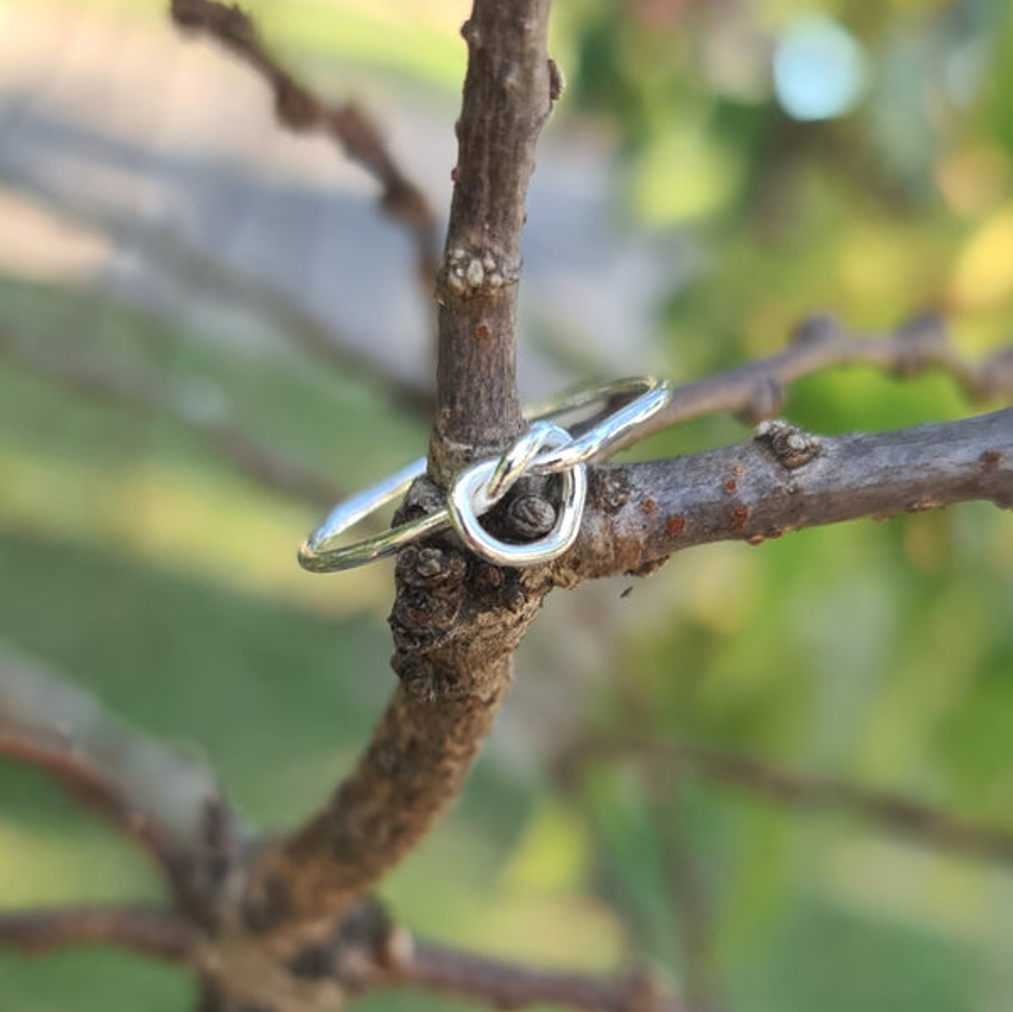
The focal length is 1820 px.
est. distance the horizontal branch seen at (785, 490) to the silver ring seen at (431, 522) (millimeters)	17
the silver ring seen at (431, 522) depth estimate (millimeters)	83
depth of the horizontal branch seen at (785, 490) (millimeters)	87
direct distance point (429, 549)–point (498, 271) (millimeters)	13
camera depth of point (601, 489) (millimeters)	87
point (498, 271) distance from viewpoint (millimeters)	81
